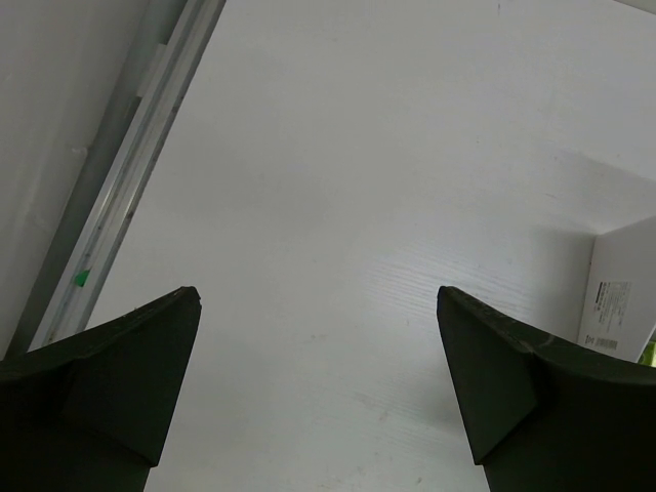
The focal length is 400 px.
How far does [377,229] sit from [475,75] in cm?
21.3

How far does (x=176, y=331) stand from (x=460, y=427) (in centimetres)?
32.6

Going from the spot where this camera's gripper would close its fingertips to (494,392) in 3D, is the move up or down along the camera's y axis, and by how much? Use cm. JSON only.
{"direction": "down", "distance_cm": 1.9}

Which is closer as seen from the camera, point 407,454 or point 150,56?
point 407,454

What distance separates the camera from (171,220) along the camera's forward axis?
1.264 feet

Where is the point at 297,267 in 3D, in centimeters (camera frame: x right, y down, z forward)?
(-3.2, 1.5, 38.7)

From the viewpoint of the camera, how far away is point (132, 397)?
102 millimetres

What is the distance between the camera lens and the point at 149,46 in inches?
18.26

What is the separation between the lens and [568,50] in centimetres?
46.2

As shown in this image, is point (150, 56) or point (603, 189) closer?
point (603, 189)

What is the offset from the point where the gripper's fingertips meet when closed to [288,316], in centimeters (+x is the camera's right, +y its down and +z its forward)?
(-3.4, 4.4, 22.8)

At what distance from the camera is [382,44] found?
0.442m

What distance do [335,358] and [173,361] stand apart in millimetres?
259

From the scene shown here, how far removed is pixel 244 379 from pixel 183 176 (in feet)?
0.669

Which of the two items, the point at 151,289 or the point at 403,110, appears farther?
the point at 403,110

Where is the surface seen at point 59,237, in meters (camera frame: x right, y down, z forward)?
(-0.284, -0.015, 0.417)

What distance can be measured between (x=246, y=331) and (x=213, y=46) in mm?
301

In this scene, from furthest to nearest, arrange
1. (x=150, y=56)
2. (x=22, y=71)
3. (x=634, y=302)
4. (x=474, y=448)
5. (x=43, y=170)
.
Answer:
1. (x=150, y=56)
2. (x=43, y=170)
3. (x=634, y=302)
4. (x=22, y=71)
5. (x=474, y=448)

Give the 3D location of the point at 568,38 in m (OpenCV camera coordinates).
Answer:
(0.279, -0.250, 0.465)

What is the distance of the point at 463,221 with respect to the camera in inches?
16.18

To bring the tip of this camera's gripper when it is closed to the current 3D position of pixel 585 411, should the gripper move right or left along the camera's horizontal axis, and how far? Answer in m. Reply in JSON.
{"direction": "right", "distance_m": 0.047}

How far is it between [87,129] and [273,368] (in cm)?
31.8

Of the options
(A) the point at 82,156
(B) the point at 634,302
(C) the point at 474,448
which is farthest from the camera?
(A) the point at 82,156

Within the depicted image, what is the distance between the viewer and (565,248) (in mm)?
415

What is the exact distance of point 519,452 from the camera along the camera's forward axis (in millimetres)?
86

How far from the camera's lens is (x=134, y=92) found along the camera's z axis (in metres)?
0.457

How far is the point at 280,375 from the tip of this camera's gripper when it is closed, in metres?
0.241
